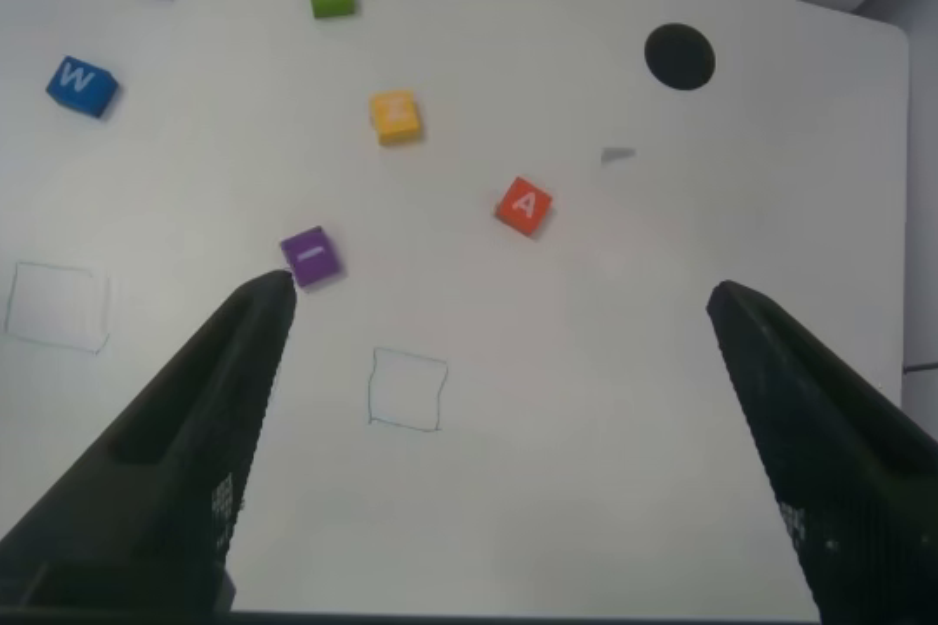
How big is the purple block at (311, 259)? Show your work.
True span ≈ 3.3 cm
Endpoints: (301, 233), (320, 279)
Span in the image = √((320 - 301)² + (279 - 233)²) = 50 px
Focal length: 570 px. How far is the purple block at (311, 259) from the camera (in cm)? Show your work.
Depth = focal length × true span / span in the image = 570 × 3.3 / 50 = 37.6 cm
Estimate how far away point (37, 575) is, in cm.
5.9
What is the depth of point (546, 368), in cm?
38.8
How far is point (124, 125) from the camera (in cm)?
38.1
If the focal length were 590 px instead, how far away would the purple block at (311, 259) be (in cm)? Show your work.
Depth = focal length × true span / span in the image = 590 × 3.3 / 50 = 38.9 cm
